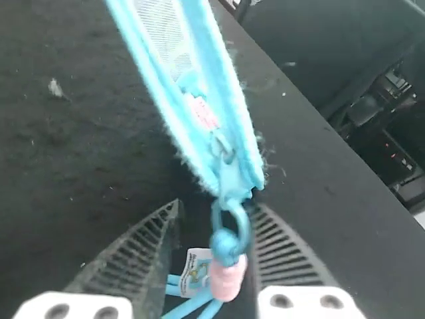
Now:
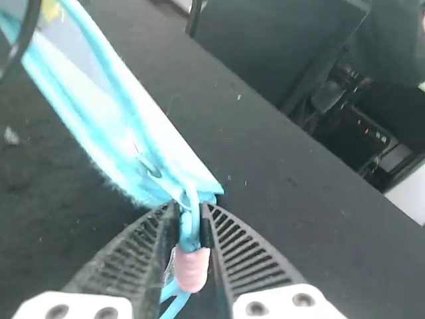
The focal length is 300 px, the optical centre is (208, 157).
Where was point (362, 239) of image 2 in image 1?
[394, 265]
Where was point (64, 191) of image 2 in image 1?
[100, 155]
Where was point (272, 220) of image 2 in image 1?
[306, 228]
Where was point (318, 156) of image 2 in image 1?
[358, 170]
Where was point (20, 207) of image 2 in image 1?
[55, 162]
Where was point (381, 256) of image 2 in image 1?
[411, 286]
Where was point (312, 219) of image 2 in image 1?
[346, 234]
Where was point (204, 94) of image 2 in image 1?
[249, 84]
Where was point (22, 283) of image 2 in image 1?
[46, 242]
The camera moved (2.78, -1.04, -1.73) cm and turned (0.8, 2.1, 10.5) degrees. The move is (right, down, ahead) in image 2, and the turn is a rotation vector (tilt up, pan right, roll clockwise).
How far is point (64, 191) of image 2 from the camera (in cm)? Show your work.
Same point in image 1: (100, 155)
Lens distortion: small
With the camera's turn undone = (100, 155) rotated by (-0.8, -2.1, -10.5) degrees = (89, 180)
Parallax in x = 89 - 64 = 25 px
Pixels from centre = 89 - 208 = -119 px
Depth = (focal length * move right - pixels from centre * move ahead) / parallax = (300 * 2.78 - (-119) * (-1.73)) / 25 = (834 - 205.87) / 25 = 628.13 / 25 = 25.1 cm
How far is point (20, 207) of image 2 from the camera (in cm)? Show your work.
Same point in image 1: (55, 162)
Lens distortion: small
With the camera's turn undone = (55, 162) rotated by (-0.8, -2.1, -10.5) degrees = (45, 196)
Parallax in x = 45 - 20 = 25 px
Pixels from centre = 45 - 208 = -163 px
Depth = (focal length * move right - pixels from centre * move ahead) / parallax = (300 * 2.78 - (-163) * (-1.73)) / 25 = (834 - 281.99) / 25 = 552.01 / 25 = 22.1 cm
